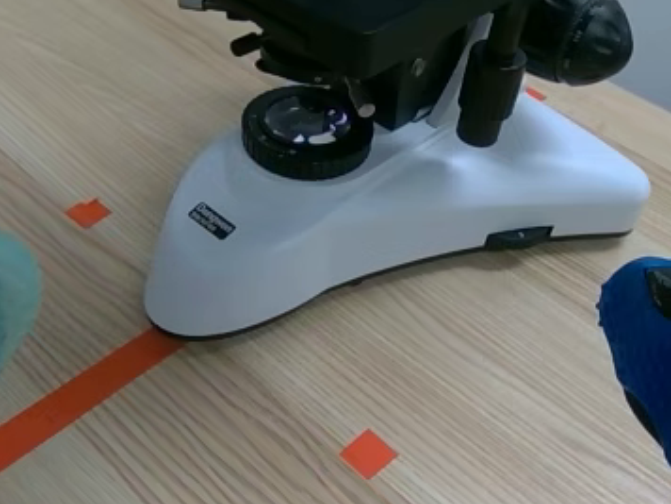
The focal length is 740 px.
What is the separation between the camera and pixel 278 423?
1.129 feet

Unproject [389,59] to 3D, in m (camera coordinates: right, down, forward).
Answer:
(0.018, -0.064, 0.248)

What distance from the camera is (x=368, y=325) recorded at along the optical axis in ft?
1.282

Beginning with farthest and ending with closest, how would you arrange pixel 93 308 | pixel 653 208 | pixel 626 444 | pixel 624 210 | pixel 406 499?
1. pixel 653 208
2. pixel 624 210
3. pixel 93 308
4. pixel 626 444
5. pixel 406 499

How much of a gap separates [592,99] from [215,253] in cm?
36.4

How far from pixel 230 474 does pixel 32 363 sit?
0.112 m

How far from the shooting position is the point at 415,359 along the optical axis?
1.240 feet

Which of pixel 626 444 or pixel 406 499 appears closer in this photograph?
pixel 406 499

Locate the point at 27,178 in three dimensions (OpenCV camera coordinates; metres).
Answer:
(-0.183, -0.044, 0.448)

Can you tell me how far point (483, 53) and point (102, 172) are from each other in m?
0.245

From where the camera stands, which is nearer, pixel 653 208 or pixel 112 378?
pixel 112 378

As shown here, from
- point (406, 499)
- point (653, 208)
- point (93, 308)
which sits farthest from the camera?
point (653, 208)

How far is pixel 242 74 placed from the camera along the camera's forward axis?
54.7cm

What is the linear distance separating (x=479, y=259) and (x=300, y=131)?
0.142 m

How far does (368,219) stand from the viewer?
36.8cm

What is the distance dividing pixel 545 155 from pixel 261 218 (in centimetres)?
17.7

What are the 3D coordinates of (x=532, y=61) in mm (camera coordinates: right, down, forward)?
(99, -96, 369)

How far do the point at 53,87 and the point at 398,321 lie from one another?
29.7 centimetres

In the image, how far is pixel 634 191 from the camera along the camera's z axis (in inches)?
17.03

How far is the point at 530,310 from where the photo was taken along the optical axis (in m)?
0.409

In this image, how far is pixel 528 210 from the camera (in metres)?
0.415

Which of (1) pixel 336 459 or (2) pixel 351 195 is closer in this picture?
(1) pixel 336 459

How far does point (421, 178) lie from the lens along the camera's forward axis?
1.255 feet
